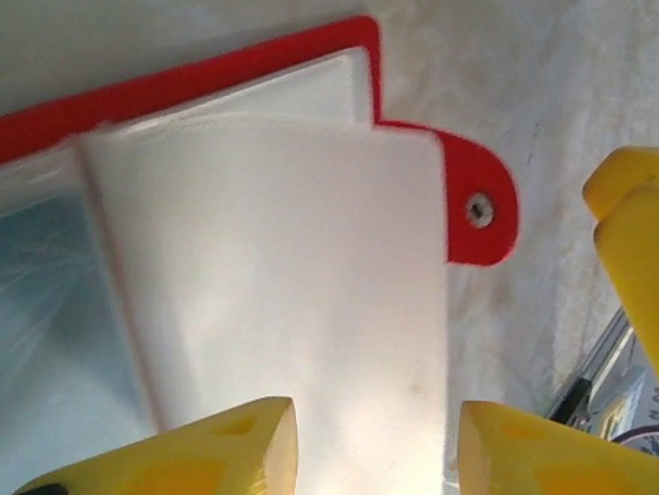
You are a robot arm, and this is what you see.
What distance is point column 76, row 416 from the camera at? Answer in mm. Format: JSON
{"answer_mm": 103}

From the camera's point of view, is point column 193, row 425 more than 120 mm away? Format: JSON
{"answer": false}

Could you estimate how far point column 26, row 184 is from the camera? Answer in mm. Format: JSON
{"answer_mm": 90}

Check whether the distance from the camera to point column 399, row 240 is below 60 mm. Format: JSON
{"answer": false}

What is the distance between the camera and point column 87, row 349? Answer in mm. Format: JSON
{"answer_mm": 101}

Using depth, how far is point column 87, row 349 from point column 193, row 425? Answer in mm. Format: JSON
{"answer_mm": 30}

